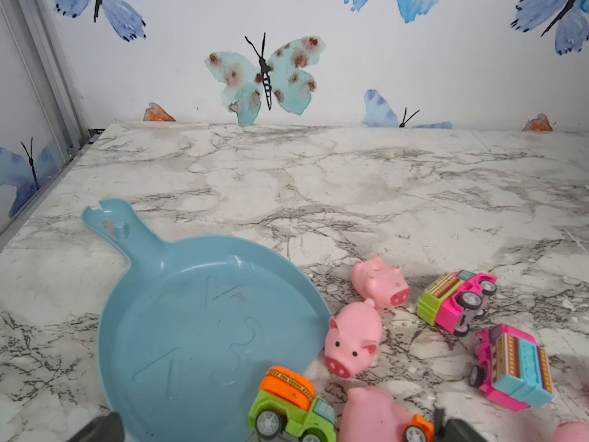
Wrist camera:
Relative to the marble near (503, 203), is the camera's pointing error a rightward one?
No.
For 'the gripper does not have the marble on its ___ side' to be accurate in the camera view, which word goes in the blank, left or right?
Left.
